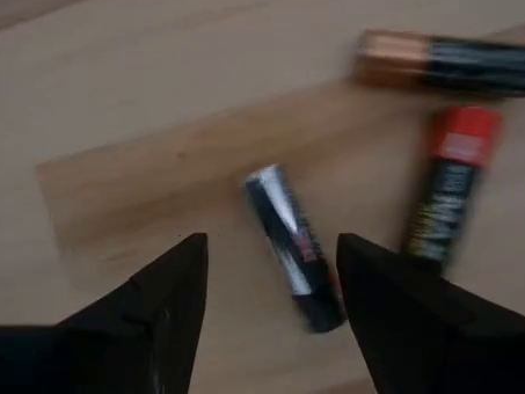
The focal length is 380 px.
**Question:** Would 'it's to the right of the silvery-black battery seen at 293,246' be a correct hint for locating the copper-topped black battery seen at 451,63 in this photo?
**Answer:** yes

**Question:** To push the red-and-black battery seen at 451,183 away from the silvery-black battery seen at 293,246, which side of the red-and-black battery seen at 451,183 does my hand go on, right or left, from the camera's view?
**Answer:** left

**Question:** If the camera panned left, would the red-and-black battery seen at 451,183's distance from the centre of the view grow?
**Answer:** yes

**Question:** Which has less clearance from the photo's top edge, the red-and-black battery seen at 451,183 or the copper-topped black battery seen at 451,63?
**Answer:** the copper-topped black battery

